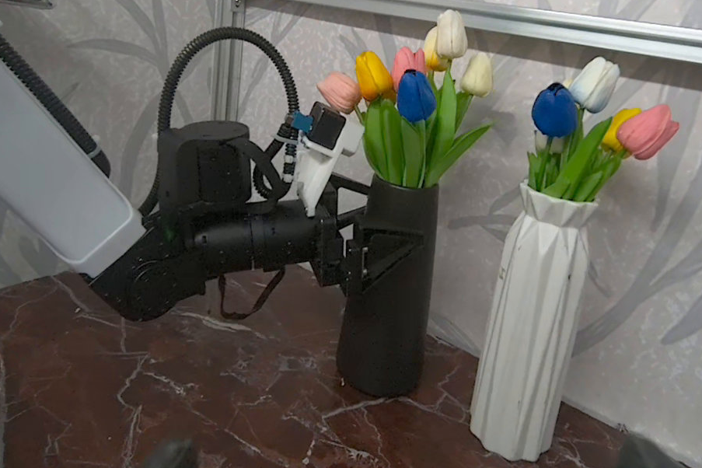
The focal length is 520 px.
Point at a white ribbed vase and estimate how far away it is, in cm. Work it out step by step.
Pixel: (545, 256)
Edges: (504, 457), (558, 199)
Apparent size = √((558 - 504)² + (457 - 199)²) = 264 px
Physical size ≈ 23.9 cm
Depth = focal length · physical size / apparent size = 520 · 23.9 / 264 = 47.1 cm
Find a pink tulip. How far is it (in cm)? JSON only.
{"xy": [648, 130], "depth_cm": 42.5}
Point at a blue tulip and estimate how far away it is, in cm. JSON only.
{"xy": [415, 94], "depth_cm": 48.2}
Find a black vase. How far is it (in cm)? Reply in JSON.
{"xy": [379, 354], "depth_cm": 54.4}
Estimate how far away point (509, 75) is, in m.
0.648
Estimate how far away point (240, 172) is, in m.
0.440
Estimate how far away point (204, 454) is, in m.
0.451
